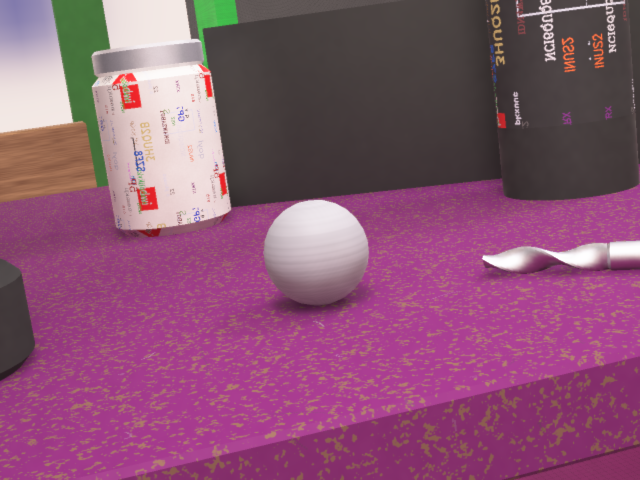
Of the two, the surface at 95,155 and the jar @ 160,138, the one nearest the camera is the jar @ 160,138.
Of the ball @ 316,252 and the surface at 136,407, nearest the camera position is the surface at 136,407.
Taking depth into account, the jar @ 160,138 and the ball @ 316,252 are 23.6 centimeters apart.
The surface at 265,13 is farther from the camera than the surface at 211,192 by 455.8 centimeters.
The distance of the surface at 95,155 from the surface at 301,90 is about 287.9 centimeters.
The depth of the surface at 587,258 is 35.5 centimeters.
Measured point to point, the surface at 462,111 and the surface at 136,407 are 38.7 centimeters apart.
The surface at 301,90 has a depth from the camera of 62.0 centimeters.
